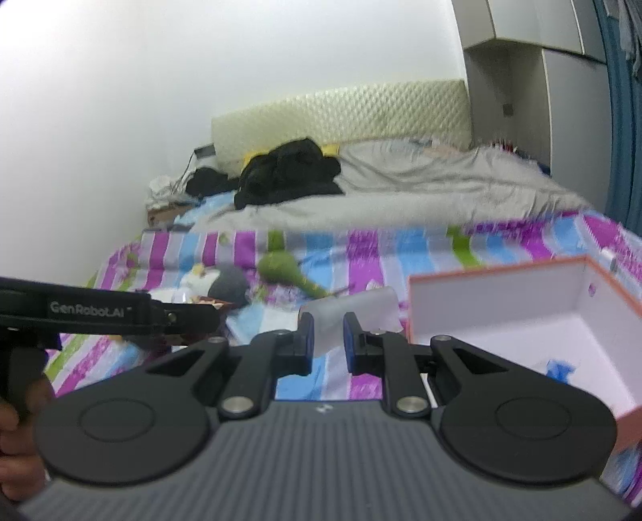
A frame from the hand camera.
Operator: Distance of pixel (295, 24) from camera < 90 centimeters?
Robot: no
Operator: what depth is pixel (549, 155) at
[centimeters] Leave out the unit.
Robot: 149.6
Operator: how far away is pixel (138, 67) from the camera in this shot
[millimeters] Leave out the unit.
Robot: 1609
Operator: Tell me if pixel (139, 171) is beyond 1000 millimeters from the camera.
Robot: yes
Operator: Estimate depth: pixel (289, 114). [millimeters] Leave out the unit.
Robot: 1940
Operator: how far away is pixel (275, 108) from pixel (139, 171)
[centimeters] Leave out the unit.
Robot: 106.4
